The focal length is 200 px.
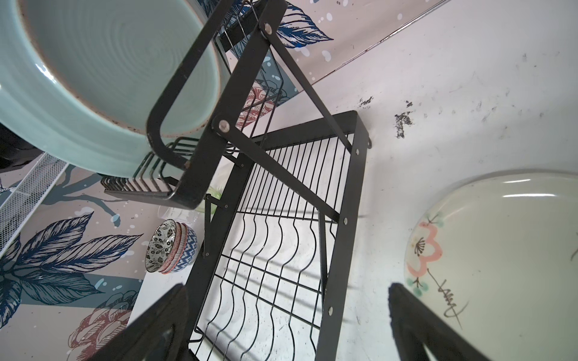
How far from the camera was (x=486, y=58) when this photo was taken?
28.5 cm

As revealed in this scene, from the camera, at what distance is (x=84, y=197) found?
2.172ft

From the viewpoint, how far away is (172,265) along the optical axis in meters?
0.462

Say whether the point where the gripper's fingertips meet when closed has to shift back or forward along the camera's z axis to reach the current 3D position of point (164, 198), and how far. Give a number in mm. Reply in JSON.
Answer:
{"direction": "forward", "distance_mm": 41}

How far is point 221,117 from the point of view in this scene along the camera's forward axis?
142 mm

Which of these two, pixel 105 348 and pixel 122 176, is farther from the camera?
pixel 122 176

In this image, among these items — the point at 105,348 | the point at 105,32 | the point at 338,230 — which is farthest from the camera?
the point at 338,230

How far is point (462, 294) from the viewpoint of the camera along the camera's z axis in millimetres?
196

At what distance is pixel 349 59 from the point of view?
49.3 centimetres

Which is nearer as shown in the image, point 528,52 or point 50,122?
point 50,122

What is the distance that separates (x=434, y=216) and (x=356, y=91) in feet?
0.931

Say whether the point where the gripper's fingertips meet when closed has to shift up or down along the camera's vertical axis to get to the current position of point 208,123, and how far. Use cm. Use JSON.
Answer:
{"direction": "up", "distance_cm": 8.5}

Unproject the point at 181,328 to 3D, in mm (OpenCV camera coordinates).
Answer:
(-48, 63, 90)

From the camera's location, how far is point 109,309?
0.643m

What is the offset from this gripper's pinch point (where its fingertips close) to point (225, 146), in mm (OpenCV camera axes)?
(-44, -71, 52)

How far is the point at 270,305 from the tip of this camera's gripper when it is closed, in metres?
0.262

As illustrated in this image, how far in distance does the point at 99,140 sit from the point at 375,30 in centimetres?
53.2

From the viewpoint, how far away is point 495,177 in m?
0.202

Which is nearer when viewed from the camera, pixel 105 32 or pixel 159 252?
pixel 105 32

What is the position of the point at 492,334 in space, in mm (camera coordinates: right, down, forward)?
(179, 129, 177)

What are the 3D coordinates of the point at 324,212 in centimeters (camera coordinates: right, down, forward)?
(4.3, 3.8, 23.8)

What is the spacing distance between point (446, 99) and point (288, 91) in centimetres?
40.1

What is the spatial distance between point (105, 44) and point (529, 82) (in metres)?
0.441

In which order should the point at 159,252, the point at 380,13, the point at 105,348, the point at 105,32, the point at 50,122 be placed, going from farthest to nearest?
the point at 159,252, the point at 380,13, the point at 105,32, the point at 50,122, the point at 105,348

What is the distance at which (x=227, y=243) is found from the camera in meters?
0.454

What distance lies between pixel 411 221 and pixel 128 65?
13.22 inches

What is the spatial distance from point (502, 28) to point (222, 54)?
391mm
